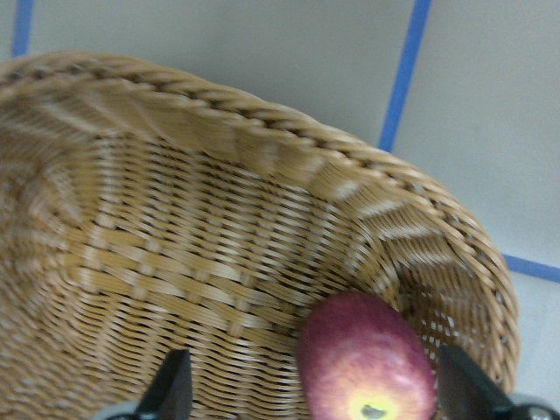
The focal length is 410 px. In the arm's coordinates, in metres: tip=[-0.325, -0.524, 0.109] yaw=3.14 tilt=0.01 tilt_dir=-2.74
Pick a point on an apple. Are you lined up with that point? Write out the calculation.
Apple: pixel (364, 369)
Spot straight below the gripper: (299, 282)
Offset right in the image ~ 0.031 m
Offset up in the image ~ -0.034 m
Image right, in the arm's axes = (cos(yaw), sin(yaw)) = (cos(3.14), sin(3.14)) = (-1.000, 0.002)
Image up, in the arm's axes = (-sin(yaw), cos(yaw)) = (-0.002, -1.000)
Move = offset right * image right + offset up * image up = 0.031 * (-1.000, 0.002) + (-0.034) * (-0.002, -1.000) = (-0.031, 0.034) m
New position = tip + move = (-0.325, -0.524) + (-0.031, 0.034) = (-0.356, -0.490) m
Distance to move = sqrt((-0.031)**2 + 0.034**2) = 0.046 m
Lined up (within 0.02 m)? 0.046 >= 0.02, so no
